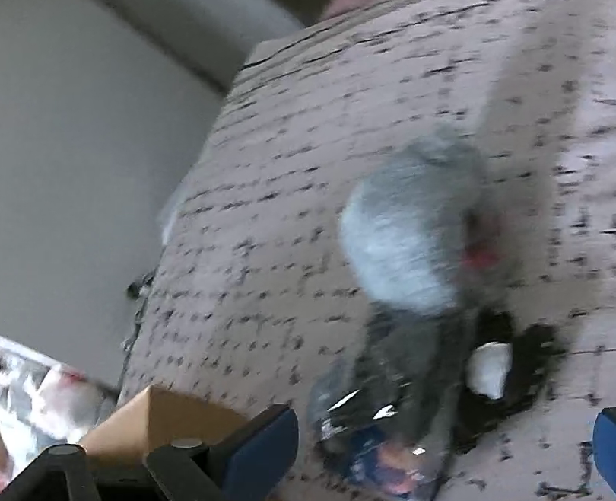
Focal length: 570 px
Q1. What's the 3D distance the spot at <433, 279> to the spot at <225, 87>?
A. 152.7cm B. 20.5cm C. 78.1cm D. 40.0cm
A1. A

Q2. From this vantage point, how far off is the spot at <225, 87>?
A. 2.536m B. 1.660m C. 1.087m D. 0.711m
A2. B

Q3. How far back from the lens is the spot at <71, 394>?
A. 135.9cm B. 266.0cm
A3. A

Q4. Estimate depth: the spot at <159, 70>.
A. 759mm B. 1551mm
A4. B

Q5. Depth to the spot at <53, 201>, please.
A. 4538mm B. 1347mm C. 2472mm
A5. B

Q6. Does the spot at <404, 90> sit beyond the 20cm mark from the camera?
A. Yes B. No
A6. A

